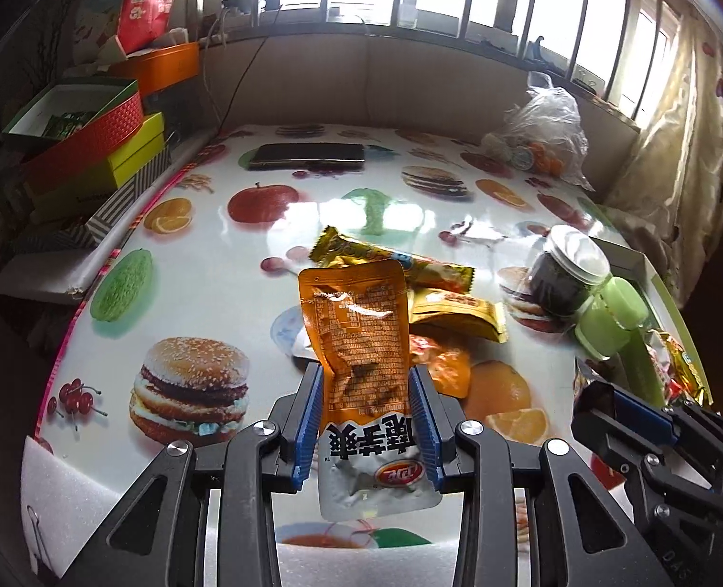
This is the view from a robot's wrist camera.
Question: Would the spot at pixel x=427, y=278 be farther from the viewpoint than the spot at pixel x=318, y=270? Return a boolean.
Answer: true

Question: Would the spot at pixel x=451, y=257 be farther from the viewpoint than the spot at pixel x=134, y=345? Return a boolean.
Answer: true

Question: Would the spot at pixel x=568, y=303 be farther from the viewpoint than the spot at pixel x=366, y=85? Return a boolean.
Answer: false

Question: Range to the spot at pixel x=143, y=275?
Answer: 0.224 metres

